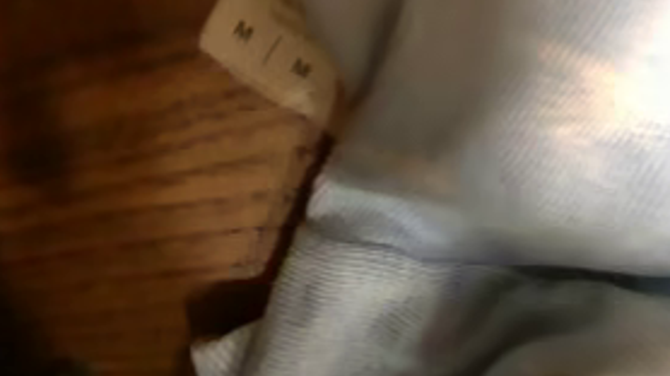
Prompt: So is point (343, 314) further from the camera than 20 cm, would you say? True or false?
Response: False.

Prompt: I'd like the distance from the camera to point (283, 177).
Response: Depth: 11.2 cm.

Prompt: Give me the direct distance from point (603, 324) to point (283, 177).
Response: Around 4.6 cm.

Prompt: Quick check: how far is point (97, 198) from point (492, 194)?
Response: Estimated: 6.2 cm.

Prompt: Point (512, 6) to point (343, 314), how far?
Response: My estimate is 5.4 cm.

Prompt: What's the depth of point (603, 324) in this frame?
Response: Depth: 9.8 cm.

